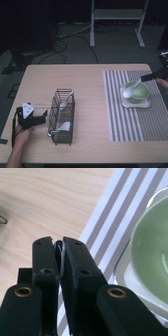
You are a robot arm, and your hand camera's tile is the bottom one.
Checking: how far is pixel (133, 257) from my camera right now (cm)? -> 24.7
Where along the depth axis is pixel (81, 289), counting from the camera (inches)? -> 3.1
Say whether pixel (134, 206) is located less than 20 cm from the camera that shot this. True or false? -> False
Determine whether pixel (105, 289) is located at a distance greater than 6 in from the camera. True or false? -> False
